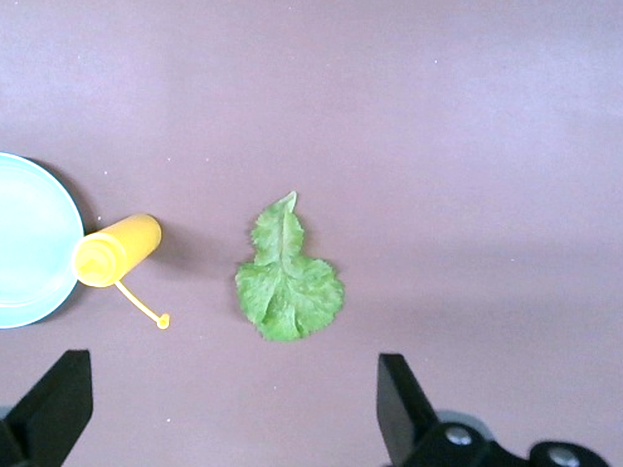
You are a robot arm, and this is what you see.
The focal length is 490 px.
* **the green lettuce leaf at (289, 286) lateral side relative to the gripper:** Right
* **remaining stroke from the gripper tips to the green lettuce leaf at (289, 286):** 38 cm
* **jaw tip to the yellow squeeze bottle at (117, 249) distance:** 28 cm
